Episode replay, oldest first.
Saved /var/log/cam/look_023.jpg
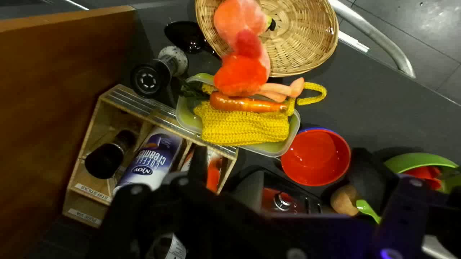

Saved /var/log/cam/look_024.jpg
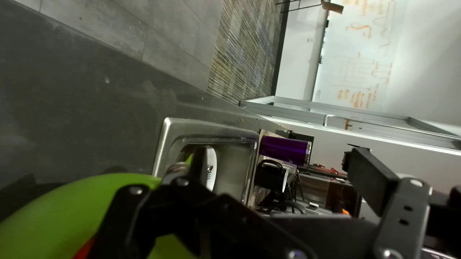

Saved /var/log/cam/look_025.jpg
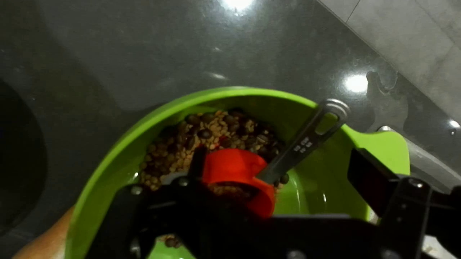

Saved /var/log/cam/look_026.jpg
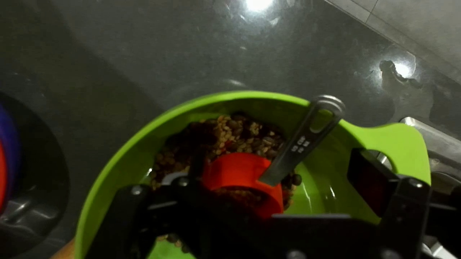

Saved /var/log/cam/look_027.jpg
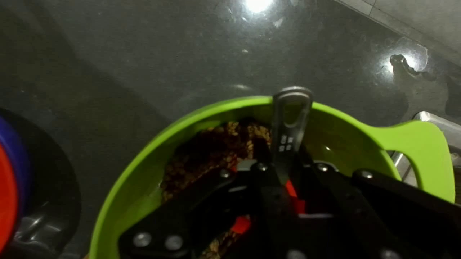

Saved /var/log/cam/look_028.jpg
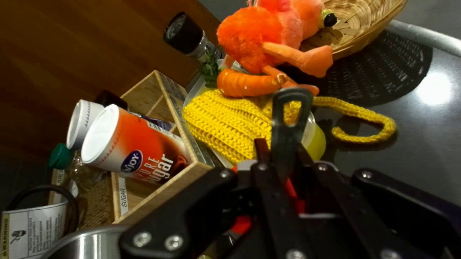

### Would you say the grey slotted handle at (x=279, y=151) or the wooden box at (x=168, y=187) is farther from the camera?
wooden box

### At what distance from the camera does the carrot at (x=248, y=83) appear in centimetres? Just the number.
32.1

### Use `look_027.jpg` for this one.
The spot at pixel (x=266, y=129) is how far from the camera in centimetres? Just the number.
20.4

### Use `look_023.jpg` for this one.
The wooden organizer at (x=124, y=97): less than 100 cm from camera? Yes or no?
yes

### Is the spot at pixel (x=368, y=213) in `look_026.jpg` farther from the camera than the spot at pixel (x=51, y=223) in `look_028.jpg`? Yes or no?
no

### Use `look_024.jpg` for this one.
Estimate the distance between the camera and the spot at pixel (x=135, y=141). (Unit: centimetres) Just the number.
27.4

